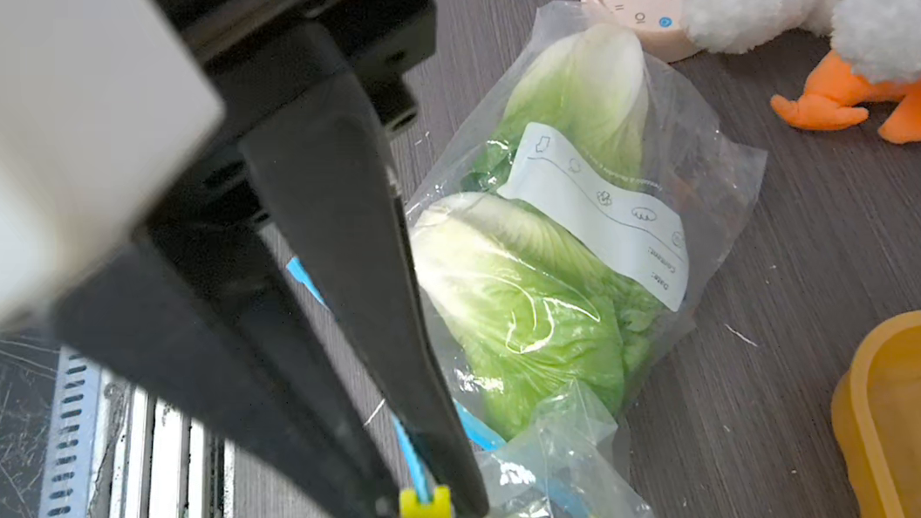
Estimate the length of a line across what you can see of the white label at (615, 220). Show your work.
Real span ≈ 12.1 cm
Opposite edges: (516, 154), (687, 269)
Span in the image = √((687 - 516)² + (269 - 154)²) = 206 px
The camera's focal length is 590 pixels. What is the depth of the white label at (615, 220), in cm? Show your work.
Distance from the camera = focal length · real span / span in the image = 590 · 12.1 / 206 = 34.7 cm
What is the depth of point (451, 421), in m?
0.11
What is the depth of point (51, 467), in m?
0.44
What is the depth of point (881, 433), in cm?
36.0
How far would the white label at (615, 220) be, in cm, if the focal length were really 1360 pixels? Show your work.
Distance from the camera = focal length · real span / span in the image = 1360 · 12.1 / 206 = 79.9 cm
